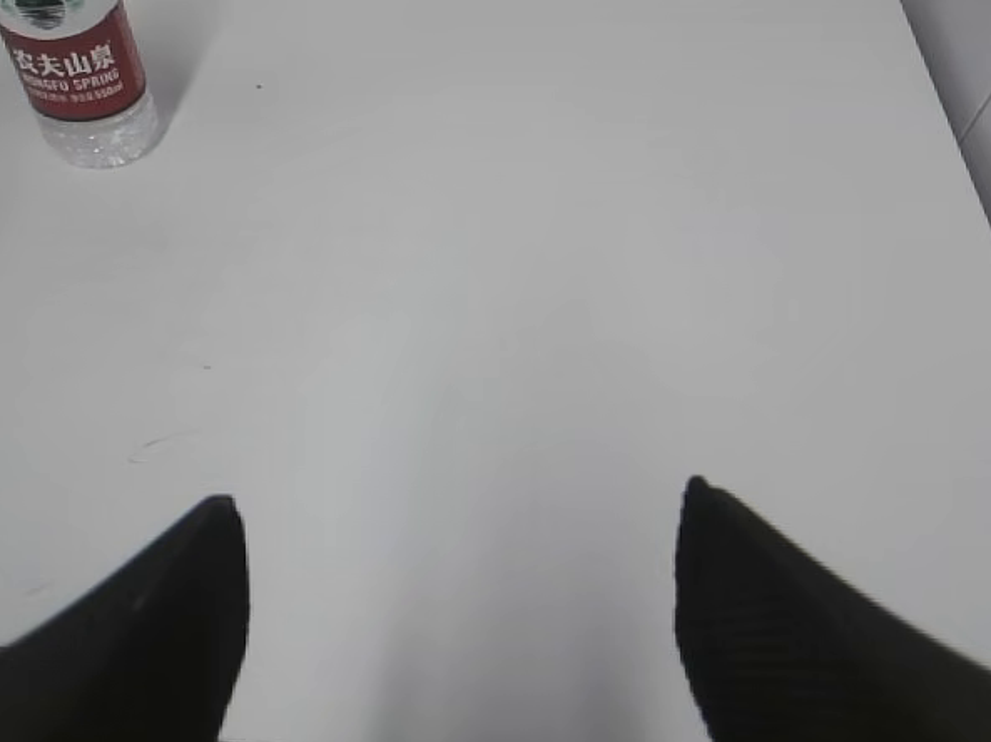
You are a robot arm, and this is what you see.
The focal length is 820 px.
<question>Does the red bottle label located at [84, 76] appear on the left or right relative to the tool tip? Tell me briefly.</question>
<answer>Hmm, left.</answer>
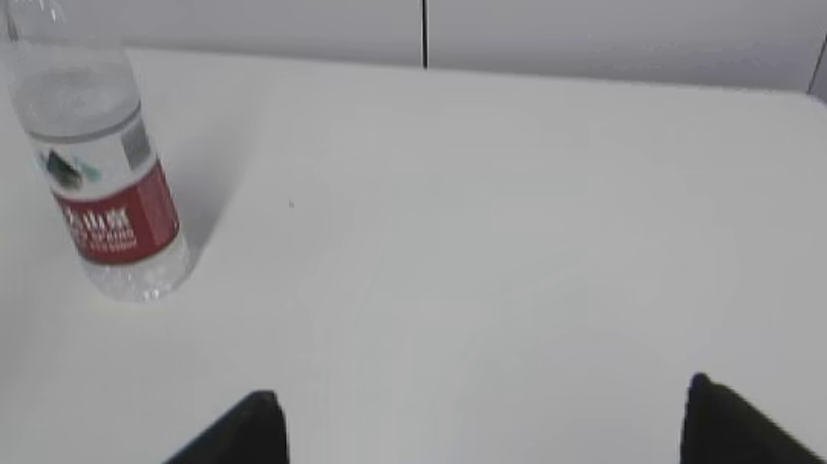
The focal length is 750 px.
<question>Does the bottle located at [69, 78] appear on the left or right relative to the tool tip? Tell me briefly.</question>
<answer>Hmm, left.</answer>
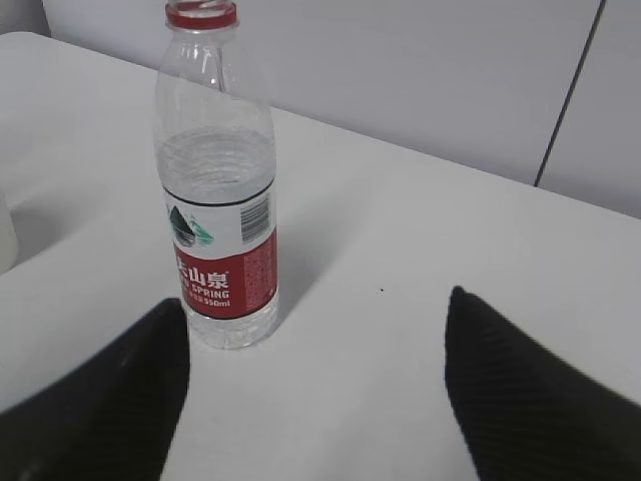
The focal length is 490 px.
<question>Does the bottle located at [214, 145] appear on the left or right relative to the tool tip? Tell me briefly.</question>
<answer>Hmm, left.</answer>
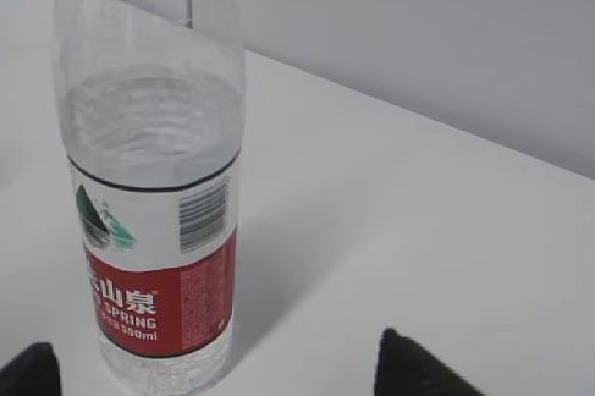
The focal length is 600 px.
<question>Does the bottle located at [150, 51] appear on the left or right relative to the tool tip? Tell me briefly.</question>
<answer>Hmm, left.</answer>
